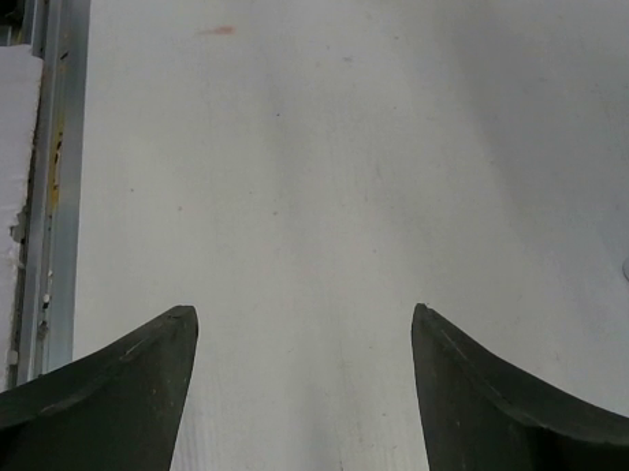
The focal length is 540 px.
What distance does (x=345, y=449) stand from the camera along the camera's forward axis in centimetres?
30.3

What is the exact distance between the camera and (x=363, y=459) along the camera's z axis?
30.0cm

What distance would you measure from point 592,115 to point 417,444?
0.277 m

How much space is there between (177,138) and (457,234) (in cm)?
21.2

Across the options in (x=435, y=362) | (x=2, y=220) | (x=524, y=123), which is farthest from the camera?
(x=524, y=123)

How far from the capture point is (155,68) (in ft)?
1.392

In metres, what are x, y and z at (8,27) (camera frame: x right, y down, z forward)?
(-0.249, -0.169, 0.447)

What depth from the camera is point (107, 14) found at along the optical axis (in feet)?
1.478

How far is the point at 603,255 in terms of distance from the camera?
1.154 ft

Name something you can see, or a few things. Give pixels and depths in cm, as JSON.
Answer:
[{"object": "white counter", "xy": [300, 131], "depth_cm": 39.7}]

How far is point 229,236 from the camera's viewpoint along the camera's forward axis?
362 millimetres

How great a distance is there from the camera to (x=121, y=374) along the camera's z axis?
97 mm

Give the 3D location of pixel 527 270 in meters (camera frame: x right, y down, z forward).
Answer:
(0.140, 0.024, 0.348)

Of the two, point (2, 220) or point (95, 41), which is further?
point (95, 41)

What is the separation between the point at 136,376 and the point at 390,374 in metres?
0.238

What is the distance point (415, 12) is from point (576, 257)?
23.7 cm

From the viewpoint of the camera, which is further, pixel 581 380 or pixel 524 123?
pixel 524 123

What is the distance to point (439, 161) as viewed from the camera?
385 millimetres
